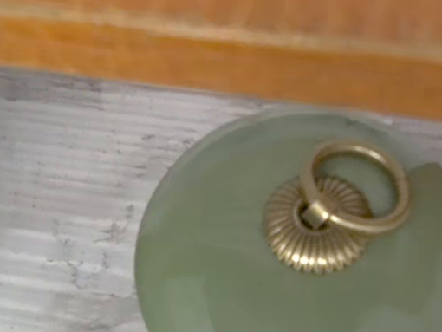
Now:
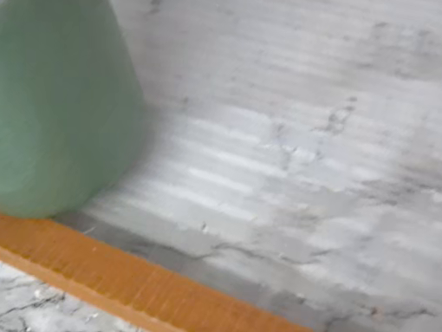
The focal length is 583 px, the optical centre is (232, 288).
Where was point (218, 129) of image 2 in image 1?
[3, 253]
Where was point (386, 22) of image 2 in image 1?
[153, 134]
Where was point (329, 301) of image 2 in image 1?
out of view
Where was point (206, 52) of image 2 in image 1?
out of view
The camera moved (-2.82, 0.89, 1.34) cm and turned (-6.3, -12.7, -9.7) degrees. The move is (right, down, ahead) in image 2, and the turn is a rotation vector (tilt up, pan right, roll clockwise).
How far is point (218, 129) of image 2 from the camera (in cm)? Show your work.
In image 1: (3, 253)
Lens distortion: small, but non-square pixels can throw off triangulation
Depth ≈ 23.9 cm
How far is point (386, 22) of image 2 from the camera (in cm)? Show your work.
In image 1: (153, 134)
Lens distortion: small, but non-square pixels can throw off triangulation
Depth ≈ 24.1 cm
